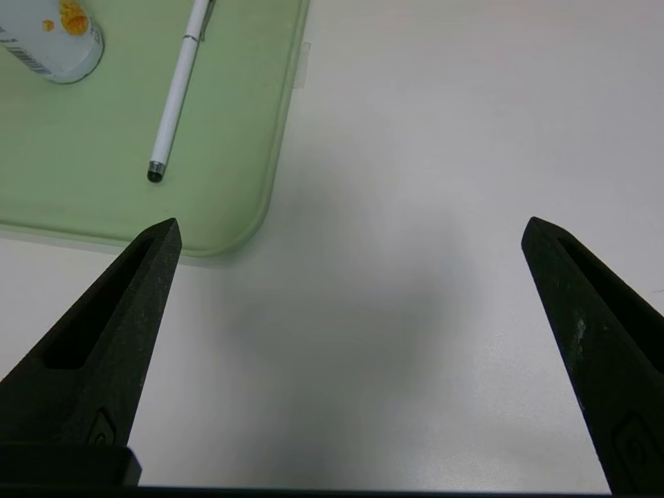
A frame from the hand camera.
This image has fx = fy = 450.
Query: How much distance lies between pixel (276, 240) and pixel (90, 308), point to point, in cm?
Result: 15.9
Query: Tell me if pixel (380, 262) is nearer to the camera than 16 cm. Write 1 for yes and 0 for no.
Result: 0
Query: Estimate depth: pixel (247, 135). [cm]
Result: 25.7
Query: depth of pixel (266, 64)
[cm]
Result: 26.6
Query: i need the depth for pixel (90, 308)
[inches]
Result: 3.3
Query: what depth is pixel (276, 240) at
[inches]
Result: 9.5
